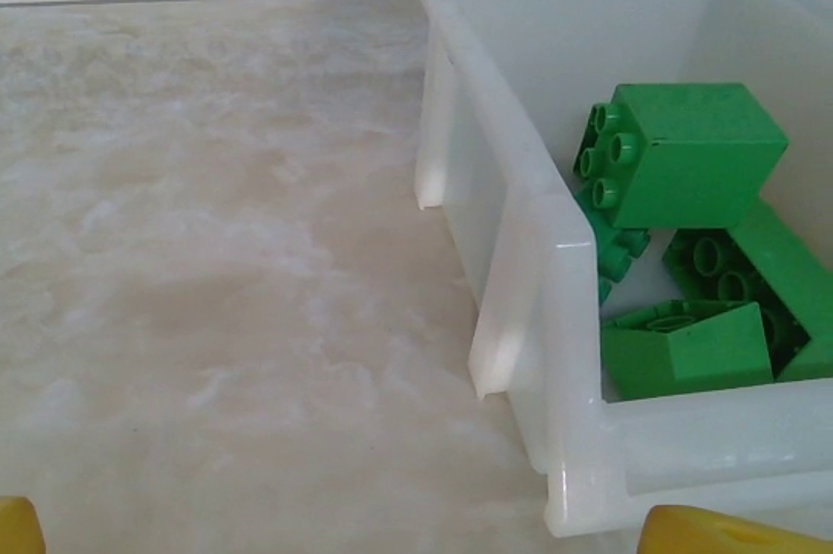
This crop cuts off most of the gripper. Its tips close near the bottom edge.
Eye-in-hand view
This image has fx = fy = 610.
Tell me whether the jaws would still fall short of the green brick seen at x=752, y=262 once pushed 5.8 centimetres along their axis. Yes or no?
Yes.

Tell me whether the jaws would still fall short of the green lego seen at x=671, y=155 once pushed 21 centimetres along their axis. Yes or no?
No.

lateral delta fingertips to the green lego seen at x=671, y=155
Roughly is fine.
Right by 9 centimetres.

